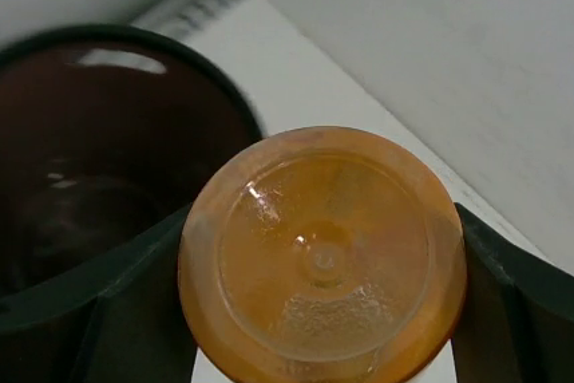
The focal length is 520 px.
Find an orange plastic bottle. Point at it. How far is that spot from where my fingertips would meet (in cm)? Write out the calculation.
Where the fingertips would meet: at (325, 213), depth ≈ 14.9 cm
Orange plastic bottle: at (323, 276), depth ≈ 10.5 cm
Ahead = object depth - fingertip depth = 10.5 - 14.9 = -4.4 cm
Right of the fingertips ≈ 0.1 cm
Down from the fingertips ≈ 0.8 cm
Total distance = sqrt(ahead^2 + right^2 + down^2) = sqrt((-4.4)^2 + 0.1^2 + 0.8^2) = 4.5 cm
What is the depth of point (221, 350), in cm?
9.8
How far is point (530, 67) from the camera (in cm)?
58.6
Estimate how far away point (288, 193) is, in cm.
11.3
